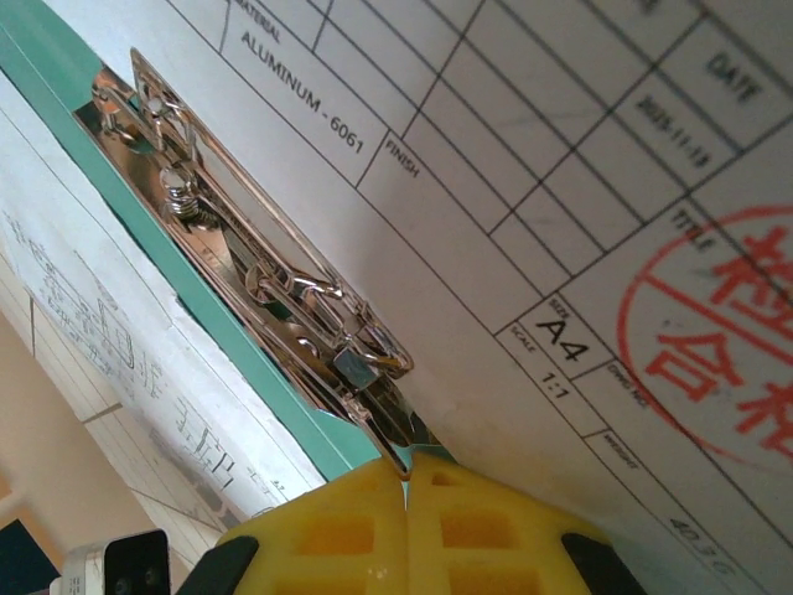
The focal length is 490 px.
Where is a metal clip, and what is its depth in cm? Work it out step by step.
Location: (249, 248)
Endpoints: (93, 84), (420, 443)
Apparent size = √((420 - 93)² + (443 - 84)²) = 486 px
Actual size ≈ 9.5 cm
Distance from the camera = focal length × actual size / apparent size = 490 × 9.5 / 486 = 9.6 cm
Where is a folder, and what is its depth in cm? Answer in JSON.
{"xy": [187, 291], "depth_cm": 13.2}
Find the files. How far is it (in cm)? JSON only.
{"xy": [558, 186], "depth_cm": 4.4}
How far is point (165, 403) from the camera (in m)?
0.22
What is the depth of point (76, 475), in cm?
64.3
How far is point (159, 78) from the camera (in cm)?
8.0
